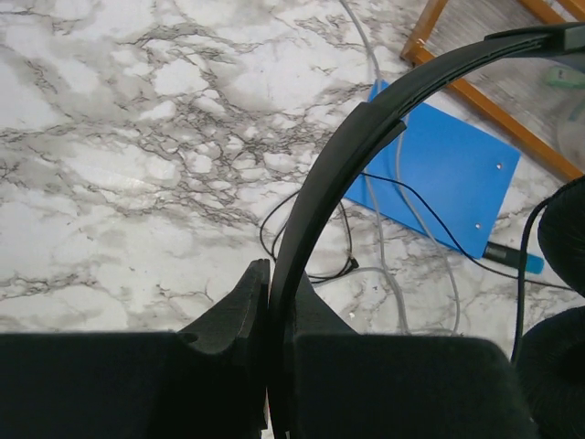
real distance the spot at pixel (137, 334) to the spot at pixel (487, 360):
3.2 centimetres
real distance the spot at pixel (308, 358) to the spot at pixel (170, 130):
41.3 centimetres
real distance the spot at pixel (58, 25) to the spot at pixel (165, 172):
18.5 centimetres
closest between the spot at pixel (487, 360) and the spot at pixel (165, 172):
The spot at pixel (487, 360)
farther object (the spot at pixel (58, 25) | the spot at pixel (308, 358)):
The spot at pixel (58, 25)
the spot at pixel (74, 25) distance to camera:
37.5 centimetres
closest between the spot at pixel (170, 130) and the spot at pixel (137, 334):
The spot at pixel (137, 334)
